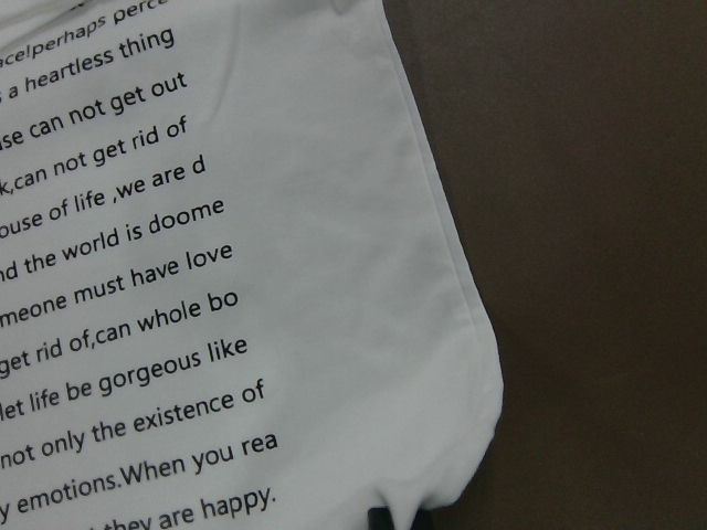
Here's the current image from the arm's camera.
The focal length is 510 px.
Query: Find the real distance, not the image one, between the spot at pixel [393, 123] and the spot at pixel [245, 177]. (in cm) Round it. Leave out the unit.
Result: 7
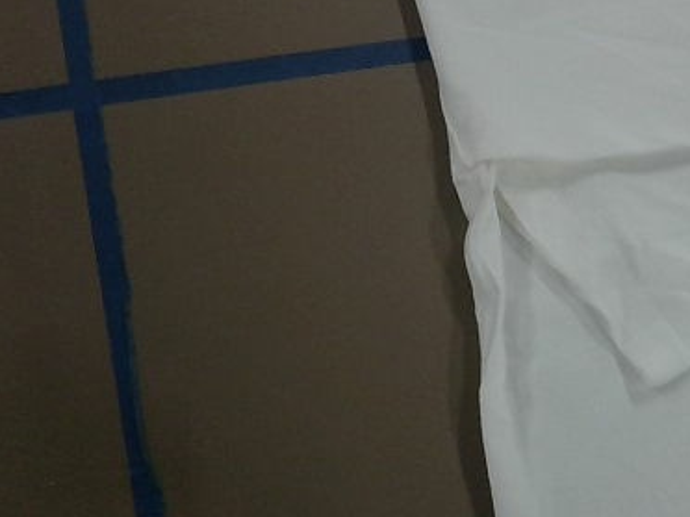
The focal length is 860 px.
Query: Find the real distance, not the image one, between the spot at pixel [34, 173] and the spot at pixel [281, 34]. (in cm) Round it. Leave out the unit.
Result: 10
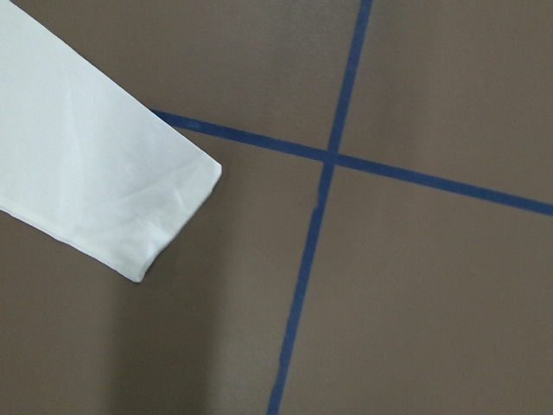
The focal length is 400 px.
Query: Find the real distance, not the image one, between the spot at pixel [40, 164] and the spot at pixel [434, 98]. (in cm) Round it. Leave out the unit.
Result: 34
